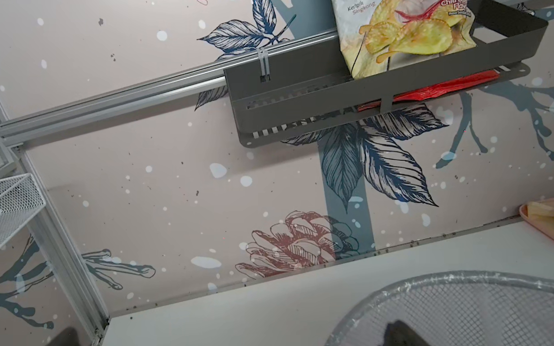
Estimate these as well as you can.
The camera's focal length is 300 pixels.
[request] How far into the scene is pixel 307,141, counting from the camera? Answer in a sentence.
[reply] Pixel 307,141 sits about 606 mm away.
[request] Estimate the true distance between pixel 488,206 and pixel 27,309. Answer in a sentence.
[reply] It's about 927 mm.
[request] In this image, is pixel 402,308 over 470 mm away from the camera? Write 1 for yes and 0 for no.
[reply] 0
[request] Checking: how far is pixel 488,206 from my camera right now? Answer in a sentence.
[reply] That's 729 mm.
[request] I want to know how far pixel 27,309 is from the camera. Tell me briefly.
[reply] 468 mm, roughly.
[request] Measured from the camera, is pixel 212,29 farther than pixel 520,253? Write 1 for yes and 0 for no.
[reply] 0
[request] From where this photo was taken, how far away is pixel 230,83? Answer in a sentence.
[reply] It's roughly 482 mm from the lens.
